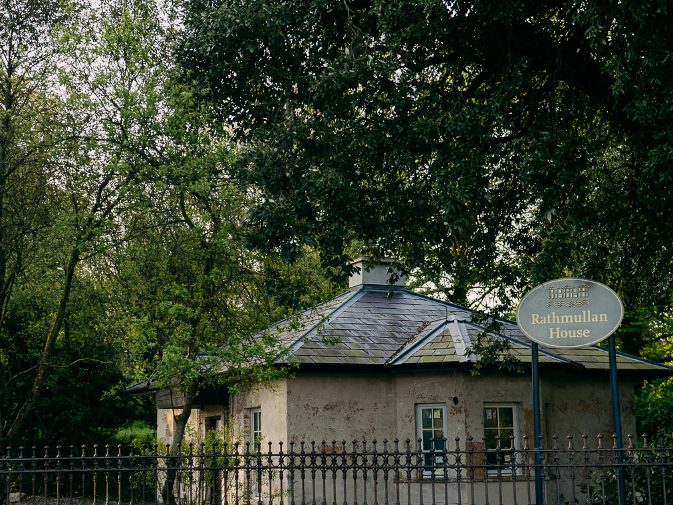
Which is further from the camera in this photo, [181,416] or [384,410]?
[384,410]

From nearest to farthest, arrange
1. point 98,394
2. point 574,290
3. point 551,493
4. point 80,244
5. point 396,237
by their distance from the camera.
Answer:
point 574,290 < point 396,237 < point 80,244 < point 551,493 < point 98,394

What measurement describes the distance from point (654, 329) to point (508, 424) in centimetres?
1346

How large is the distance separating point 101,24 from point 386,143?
624 centimetres

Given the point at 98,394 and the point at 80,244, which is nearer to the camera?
the point at 80,244

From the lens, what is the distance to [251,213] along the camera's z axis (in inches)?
449

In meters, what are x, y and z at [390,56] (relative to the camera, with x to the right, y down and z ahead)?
(0.68, -2.44, 10.62)

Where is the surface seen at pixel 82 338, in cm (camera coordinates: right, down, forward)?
(-771, 261, 2538)

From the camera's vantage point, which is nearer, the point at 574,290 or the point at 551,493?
the point at 574,290

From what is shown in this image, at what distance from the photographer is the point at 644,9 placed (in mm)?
8665

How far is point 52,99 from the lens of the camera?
47.7 ft

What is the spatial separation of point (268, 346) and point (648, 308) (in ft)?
50.7

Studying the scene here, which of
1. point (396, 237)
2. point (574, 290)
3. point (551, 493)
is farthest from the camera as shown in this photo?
point (551, 493)

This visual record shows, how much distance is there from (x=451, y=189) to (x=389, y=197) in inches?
85.9

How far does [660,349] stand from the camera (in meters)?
29.4

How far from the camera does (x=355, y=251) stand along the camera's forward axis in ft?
54.3

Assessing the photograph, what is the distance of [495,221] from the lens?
12134mm

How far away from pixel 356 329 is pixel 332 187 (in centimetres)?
842

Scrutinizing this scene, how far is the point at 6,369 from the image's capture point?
2382cm

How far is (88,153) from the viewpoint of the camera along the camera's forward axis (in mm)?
14156

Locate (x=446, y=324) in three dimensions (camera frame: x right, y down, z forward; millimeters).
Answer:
(2382, 1562, 18134)

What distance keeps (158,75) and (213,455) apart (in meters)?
6.67

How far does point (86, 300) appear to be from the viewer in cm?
2513
